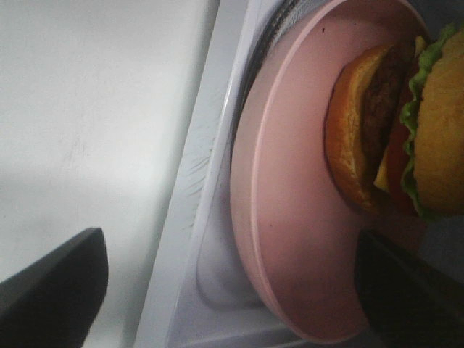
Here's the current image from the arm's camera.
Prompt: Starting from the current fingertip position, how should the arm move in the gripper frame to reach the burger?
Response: Right: 0.086 m, up: 0.014 m, forward: 0.078 m.

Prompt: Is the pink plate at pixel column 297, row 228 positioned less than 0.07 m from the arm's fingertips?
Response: No.

